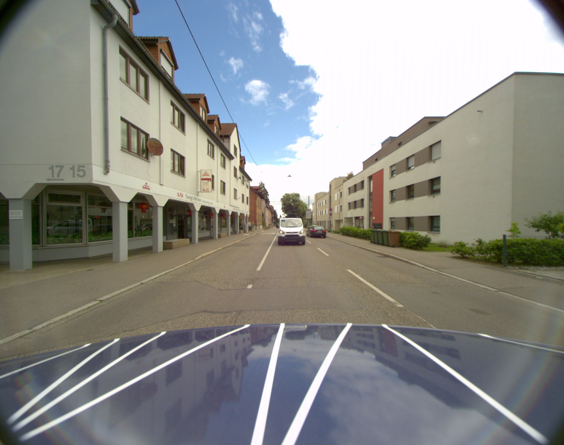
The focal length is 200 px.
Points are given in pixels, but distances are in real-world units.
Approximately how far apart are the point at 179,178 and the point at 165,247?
13.8 ft

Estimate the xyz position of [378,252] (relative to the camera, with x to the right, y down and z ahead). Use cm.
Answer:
(540, 158, 1122)

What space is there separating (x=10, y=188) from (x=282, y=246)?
40.2ft

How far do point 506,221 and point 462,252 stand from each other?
207 inches

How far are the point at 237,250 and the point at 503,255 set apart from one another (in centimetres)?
1218

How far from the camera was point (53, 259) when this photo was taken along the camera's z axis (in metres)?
8.26

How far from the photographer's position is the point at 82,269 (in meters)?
7.36

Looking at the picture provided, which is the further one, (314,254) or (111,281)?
(314,254)

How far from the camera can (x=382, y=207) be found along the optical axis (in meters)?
24.3

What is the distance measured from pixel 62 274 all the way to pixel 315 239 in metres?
17.1

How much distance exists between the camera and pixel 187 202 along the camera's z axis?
1311cm

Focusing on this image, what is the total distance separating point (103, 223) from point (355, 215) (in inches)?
1236

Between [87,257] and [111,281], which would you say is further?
[87,257]

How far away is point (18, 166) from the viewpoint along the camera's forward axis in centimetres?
663

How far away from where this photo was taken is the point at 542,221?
27.5 feet

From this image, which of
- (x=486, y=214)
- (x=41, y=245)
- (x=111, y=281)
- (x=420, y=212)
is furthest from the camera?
(x=420, y=212)

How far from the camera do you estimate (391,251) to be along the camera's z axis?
11436mm

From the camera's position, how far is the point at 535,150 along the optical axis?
10.4 meters

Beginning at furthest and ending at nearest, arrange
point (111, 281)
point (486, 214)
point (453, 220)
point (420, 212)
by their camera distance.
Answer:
point (420, 212) > point (453, 220) > point (486, 214) > point (111, 281)

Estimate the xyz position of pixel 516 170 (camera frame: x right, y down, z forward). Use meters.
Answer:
(12.28, -2.85, 10.40)

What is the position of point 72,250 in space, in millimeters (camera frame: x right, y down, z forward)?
(-9203, 1117, 8639)

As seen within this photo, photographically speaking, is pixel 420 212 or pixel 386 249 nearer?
pixel 386 249

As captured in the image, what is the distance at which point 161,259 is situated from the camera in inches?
361
